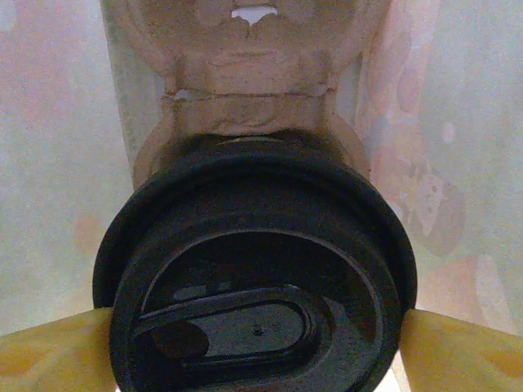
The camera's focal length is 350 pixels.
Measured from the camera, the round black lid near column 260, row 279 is 8.5 cm away.
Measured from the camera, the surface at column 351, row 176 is 9.1 cm away.
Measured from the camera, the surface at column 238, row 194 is 8.5 cm away.
